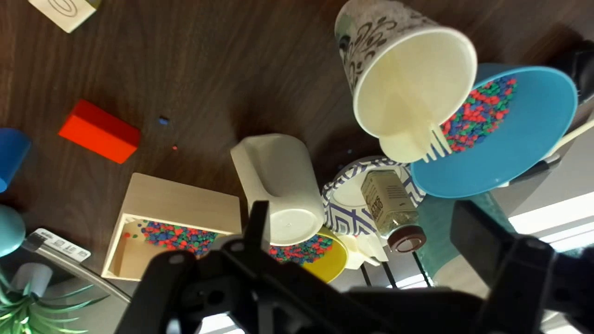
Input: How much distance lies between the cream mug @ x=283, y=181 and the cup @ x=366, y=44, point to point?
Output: 0.161 metres
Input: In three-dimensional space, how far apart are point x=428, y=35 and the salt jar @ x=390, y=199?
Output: 0.219 metres
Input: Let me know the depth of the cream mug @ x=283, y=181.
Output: 0.349 metres
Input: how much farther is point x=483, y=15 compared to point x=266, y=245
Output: 0.203 metres
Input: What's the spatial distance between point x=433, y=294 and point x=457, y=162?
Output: 0.388 metres
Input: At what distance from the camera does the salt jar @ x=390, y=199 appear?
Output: 0.426 metres
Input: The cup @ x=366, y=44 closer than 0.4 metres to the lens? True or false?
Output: true
